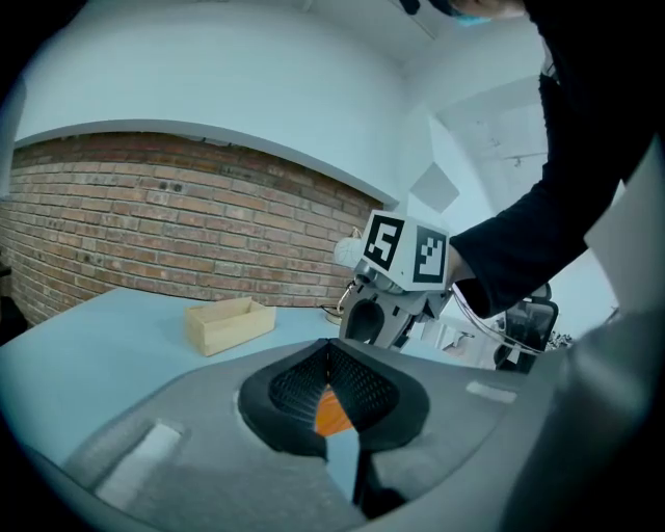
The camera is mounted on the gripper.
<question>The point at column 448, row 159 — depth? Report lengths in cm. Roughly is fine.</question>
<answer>Somewhere near 74 centimeters.</answer>
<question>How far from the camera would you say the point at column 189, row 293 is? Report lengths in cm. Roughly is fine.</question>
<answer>That's 52 centimeters.</answer>
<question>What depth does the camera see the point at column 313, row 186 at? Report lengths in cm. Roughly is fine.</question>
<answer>The camera is 73 centimeters from the point at column 313, row 186.</answer>
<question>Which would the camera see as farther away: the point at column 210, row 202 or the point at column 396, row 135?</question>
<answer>That would be the point at column 396, row 135.</answer>
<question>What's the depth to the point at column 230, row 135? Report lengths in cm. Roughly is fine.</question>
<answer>The depth is 44 centimeters.</answer>
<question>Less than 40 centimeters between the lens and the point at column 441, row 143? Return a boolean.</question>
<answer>False</answer>
